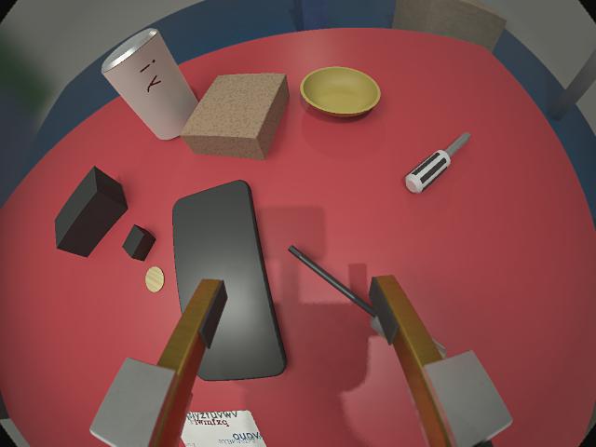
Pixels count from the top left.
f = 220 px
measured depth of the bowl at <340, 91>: 0.213m
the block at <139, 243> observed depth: 0.164m
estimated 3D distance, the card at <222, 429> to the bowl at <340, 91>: 0.351m
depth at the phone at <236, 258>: 0.163m
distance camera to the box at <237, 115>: 0.174m
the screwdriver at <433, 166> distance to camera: 0.161m
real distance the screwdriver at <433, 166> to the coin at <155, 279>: 0.264m
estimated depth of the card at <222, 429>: 0.124m
